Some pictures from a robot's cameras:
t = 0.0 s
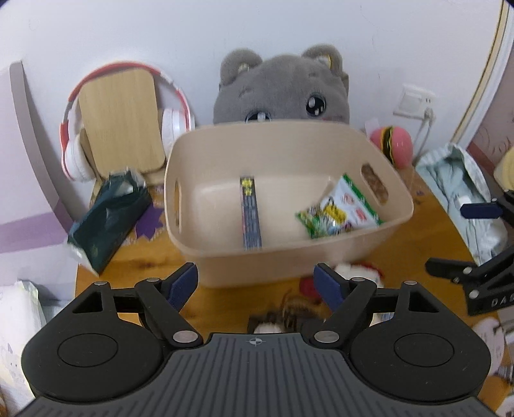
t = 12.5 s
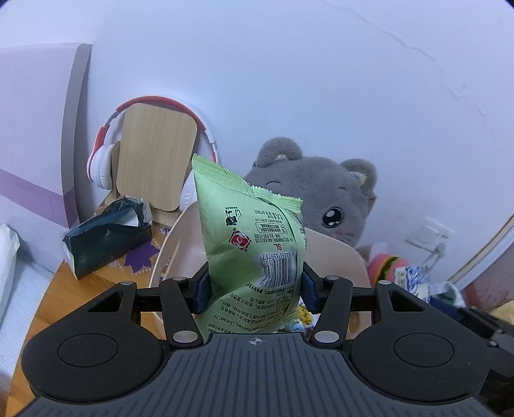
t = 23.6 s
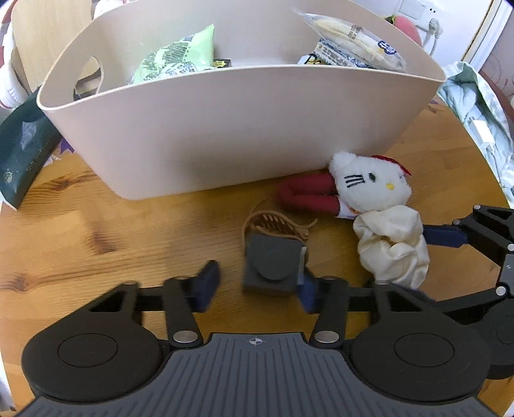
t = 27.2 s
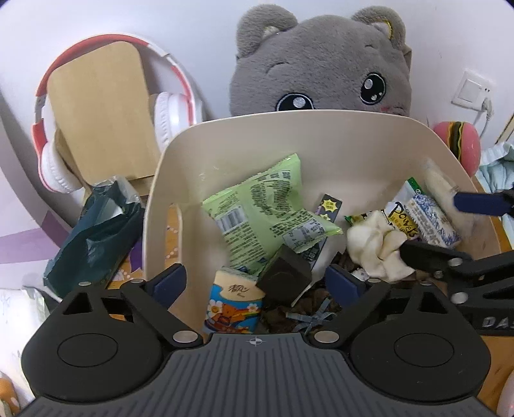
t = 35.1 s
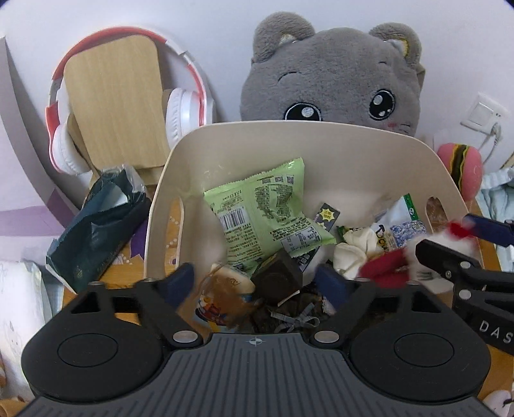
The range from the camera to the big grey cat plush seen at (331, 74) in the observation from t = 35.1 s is 8.4 inches.
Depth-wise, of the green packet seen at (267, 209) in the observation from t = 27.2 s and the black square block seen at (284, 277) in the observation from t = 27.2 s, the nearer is the black square block.
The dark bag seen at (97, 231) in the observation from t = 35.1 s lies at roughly 9.0 inches from the camera.
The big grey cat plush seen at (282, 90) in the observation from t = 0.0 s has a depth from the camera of 13.3 inches.
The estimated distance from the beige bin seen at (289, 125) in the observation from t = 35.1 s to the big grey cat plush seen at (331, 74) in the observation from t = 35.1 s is 2.9 inches.
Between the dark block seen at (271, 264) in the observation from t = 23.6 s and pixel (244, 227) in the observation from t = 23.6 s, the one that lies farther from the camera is pixel (244, 227) in the observation from t = 23.6 s.
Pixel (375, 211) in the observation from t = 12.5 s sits 18.6 inches from the camera.
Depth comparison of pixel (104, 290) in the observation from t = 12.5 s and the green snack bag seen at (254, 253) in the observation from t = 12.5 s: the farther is pixel (104, 290) in the observation from t = 12.5 s.
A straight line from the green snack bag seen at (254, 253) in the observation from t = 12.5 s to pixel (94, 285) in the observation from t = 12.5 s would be 12.8 inches long.
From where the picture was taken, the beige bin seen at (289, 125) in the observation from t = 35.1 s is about 8.9 inches away.
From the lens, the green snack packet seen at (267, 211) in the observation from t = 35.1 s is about 9.0 inches away.
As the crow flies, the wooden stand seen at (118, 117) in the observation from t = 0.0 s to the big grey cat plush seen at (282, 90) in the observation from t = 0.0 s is 10.4 inches.
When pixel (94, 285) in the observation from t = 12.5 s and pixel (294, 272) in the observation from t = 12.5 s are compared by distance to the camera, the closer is pixel (294, 272) in the observation from t = 12.5 s.
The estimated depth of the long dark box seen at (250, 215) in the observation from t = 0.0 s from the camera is 13.5 inches.
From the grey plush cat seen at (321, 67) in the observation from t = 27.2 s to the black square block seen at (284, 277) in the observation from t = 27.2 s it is 8.1 inches.
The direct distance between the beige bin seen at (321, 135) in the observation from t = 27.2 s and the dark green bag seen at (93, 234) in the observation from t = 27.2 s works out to 10.4 inches.
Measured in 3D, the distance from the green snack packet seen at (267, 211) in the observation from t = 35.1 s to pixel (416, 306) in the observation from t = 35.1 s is 6.5 inches.
